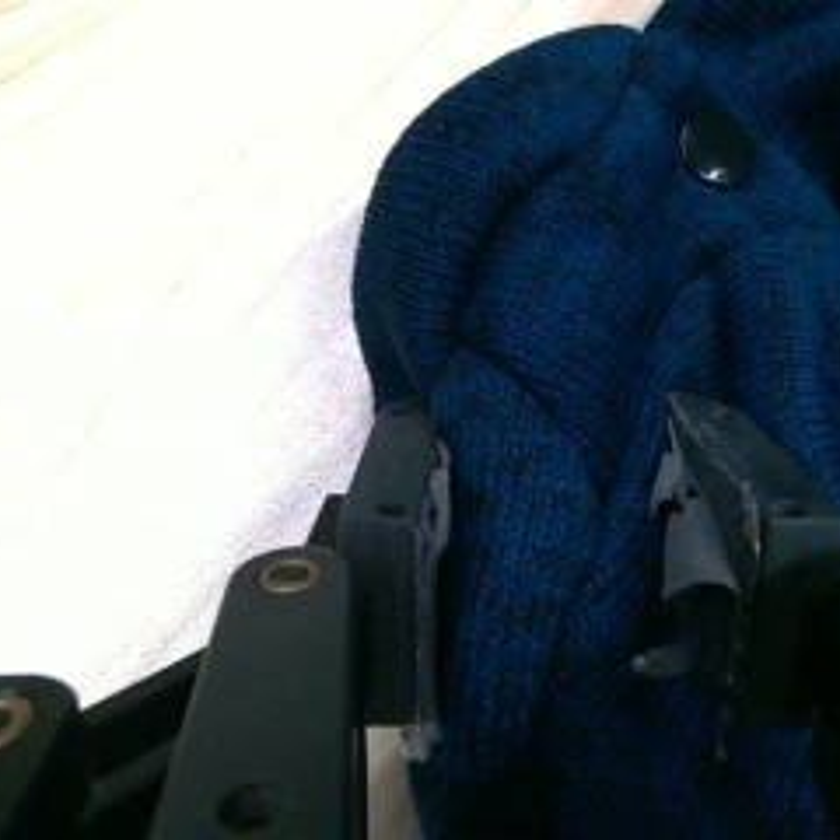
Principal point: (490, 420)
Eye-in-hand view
Q: xyz of the dark snap button relative to the camera, in centimetres, axes x right, y down, z forward.
A: (2.9, -3.7, 10.2)
